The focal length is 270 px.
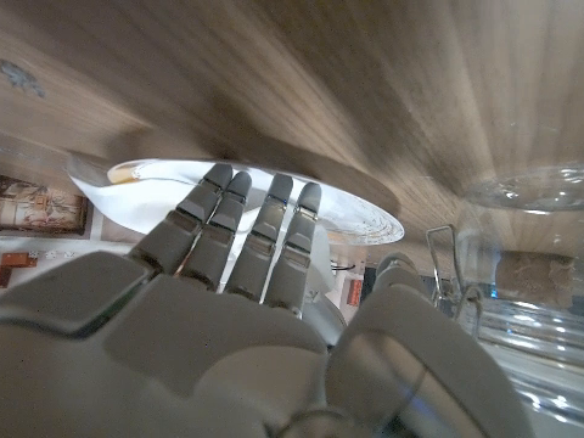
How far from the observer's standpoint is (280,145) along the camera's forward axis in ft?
0.466

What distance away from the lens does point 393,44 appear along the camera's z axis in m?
0.074

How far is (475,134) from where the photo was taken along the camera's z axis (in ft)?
0.353

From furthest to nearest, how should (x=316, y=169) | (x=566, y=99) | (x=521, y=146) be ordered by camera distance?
(x=316, y=169) → (x=521, y=146) → (x=566, y=99)

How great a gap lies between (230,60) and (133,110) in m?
0.073

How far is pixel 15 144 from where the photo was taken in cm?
22.8

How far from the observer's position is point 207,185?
0.132 meters

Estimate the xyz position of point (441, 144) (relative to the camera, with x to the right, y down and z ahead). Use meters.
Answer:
(0.061, -0.028, 0.118)

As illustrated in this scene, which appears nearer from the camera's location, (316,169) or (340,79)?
(340,79)

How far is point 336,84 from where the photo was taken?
0.299 feet

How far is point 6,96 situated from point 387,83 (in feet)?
0.642

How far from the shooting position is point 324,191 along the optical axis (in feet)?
0.564

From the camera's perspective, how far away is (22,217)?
1.459 feet

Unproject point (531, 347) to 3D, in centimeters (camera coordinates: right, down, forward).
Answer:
(9.2, 4.6, 11.1)

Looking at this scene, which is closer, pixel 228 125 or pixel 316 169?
pixel 228 125

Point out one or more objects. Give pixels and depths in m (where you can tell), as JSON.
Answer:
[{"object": "plate", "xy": [358, 207], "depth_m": 0.190}, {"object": "jar", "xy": [571, 305]}]

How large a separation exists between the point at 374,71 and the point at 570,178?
0.354 feet

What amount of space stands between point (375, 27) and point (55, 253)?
0.632 meters
